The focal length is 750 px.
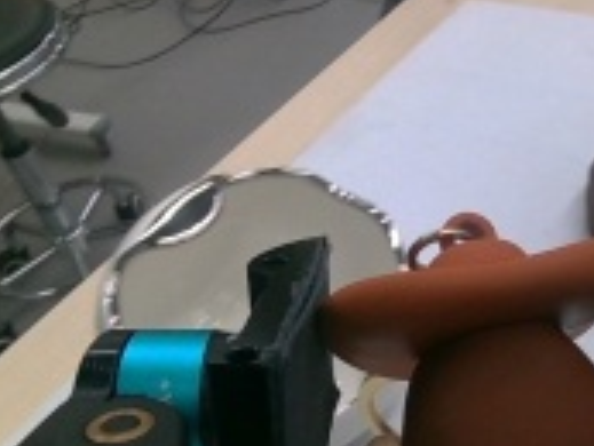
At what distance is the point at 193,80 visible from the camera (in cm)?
197.4

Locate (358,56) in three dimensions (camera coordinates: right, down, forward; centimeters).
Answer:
(5.7, -14.6, 67.7)

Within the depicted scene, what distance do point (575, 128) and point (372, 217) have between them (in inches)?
9.43

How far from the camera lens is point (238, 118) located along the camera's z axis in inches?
70.59

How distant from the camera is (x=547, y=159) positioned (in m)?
0.482

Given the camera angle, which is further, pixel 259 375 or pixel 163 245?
pixel 163 245

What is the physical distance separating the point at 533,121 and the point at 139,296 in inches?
12.75

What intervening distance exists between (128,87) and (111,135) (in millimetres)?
211

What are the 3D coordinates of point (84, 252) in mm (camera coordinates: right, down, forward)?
(-367, 56, 1389)

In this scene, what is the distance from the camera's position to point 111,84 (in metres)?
2.033

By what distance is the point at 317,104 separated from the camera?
0.625 metres

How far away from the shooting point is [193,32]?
2.176m

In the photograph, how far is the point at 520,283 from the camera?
82 millimetres

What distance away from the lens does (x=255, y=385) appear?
7.8 cm

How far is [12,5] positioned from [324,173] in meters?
0.849

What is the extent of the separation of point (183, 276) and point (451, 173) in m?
0.231

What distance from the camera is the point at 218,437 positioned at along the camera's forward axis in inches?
3.16

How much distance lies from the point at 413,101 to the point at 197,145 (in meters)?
1.214

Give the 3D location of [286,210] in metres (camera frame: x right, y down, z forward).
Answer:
(-0.003, -0.005, 0.352)
